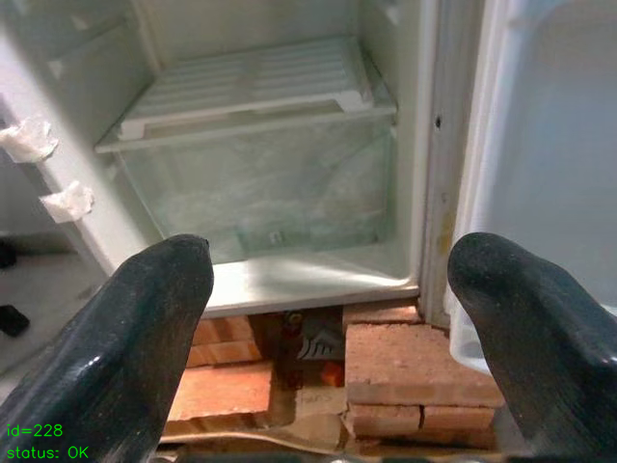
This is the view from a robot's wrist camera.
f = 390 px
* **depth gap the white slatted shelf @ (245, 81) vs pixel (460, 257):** 44 cm
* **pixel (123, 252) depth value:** 53 cm
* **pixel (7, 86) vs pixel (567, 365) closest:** Pixel (567, 365)
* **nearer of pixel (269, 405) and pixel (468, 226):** Pixel (468, 226)
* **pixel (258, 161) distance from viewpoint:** 51 cm
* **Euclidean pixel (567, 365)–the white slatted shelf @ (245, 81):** 54 cm
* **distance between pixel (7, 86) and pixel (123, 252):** 24 cm
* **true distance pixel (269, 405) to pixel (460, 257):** 61 cm
